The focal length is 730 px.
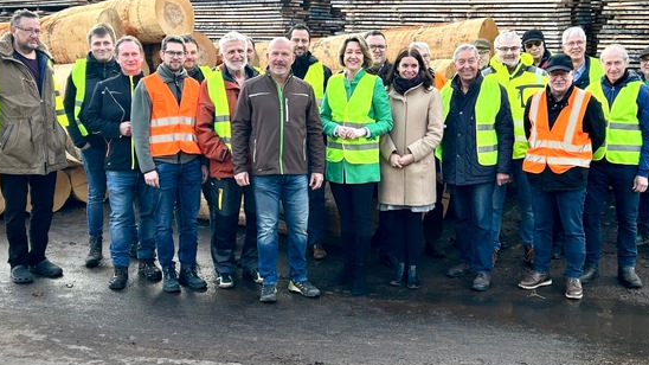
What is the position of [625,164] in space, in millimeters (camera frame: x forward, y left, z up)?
(6137, -2565, 156)

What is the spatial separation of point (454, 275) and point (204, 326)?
94.2 inches

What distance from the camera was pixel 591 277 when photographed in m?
6.39

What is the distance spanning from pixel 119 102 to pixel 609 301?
4464 mm

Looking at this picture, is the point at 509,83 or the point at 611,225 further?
the point at 611,225

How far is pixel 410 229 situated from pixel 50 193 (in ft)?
11.0

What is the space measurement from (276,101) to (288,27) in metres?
6.23

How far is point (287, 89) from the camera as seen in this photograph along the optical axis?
5.91m

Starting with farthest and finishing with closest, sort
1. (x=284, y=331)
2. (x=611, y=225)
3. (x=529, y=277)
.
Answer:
(x=611, y=225) → (x=529, y=277) → (x=284, y=331)

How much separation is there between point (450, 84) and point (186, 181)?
2.47 meters

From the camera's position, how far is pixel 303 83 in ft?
19.8

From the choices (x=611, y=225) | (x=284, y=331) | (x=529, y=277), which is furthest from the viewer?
(x=611, y=225)

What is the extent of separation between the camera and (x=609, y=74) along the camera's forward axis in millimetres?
6168

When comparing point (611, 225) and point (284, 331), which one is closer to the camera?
point (284, 331)

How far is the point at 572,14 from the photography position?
9.94 meters

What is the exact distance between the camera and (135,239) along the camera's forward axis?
291 inches

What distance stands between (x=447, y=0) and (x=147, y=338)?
7002 mm

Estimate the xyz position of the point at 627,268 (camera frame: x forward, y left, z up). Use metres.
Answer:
(6.30, -2.63, -0.75)

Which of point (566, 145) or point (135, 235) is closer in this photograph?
point (566, 145)

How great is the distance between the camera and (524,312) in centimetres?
569

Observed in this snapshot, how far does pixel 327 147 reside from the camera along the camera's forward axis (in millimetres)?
6276

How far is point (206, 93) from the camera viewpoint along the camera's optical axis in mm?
6186

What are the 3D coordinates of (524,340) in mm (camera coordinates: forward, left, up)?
(5095, -1398, -1107)
